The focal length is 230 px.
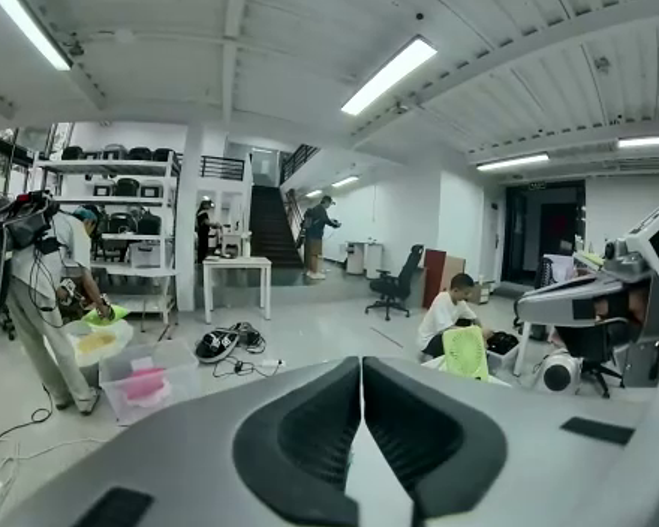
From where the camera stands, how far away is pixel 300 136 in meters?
3.205

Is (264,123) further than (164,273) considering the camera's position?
Yes

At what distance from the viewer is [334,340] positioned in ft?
7.896

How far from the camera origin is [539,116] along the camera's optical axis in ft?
5.870

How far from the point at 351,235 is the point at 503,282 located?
153.19 inches

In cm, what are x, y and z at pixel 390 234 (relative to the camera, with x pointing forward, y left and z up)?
(439.3, -121.3, 58.5)

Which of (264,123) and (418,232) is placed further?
(418,232)

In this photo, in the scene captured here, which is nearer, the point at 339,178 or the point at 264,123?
the point at 264,123

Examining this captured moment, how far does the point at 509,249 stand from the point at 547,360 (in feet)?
13.544

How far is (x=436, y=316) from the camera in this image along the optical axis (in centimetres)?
175.9

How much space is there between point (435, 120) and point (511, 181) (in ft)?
8.939

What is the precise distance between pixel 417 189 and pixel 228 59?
340.2 centimetres

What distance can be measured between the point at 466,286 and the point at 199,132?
3714 millimetres

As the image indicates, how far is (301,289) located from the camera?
3.655 metres

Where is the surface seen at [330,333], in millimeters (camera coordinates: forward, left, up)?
(2604, 0, -816)

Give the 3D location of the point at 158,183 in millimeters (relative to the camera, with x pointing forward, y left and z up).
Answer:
(2363, 2113, 932)

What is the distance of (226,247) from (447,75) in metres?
5.000

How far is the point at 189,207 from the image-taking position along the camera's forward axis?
9.182 feet

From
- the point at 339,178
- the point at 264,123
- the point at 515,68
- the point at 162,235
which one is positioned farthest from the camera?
the point at 339,178

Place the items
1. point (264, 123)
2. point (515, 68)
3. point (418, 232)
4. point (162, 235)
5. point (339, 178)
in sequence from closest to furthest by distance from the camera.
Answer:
point (515, 68) → point (162, 235) → point (264, 123) → point (418, 232) → point (339, 178)

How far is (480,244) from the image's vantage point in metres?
3.949

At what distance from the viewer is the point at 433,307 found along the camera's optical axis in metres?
1.802

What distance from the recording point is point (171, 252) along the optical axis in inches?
109.71
